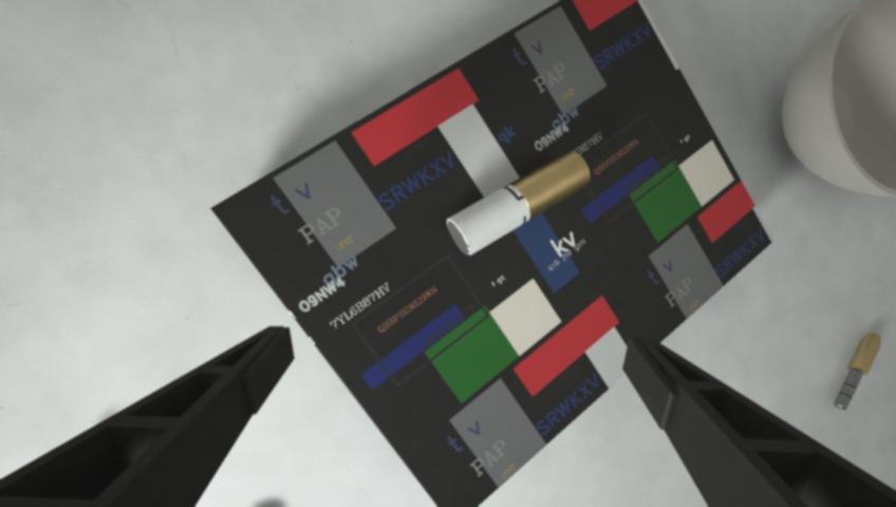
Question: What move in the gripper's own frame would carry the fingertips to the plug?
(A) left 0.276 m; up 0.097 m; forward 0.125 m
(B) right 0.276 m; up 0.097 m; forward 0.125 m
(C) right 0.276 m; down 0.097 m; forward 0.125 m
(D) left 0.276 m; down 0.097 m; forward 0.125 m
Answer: C

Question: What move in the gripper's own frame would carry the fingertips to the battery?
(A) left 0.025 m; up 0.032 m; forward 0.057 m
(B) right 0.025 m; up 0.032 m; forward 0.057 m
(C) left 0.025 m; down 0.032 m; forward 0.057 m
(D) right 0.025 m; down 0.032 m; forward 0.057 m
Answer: B

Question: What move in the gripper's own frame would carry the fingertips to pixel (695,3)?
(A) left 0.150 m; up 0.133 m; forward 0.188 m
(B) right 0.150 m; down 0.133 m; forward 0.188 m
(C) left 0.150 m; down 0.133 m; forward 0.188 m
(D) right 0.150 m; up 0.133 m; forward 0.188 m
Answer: D

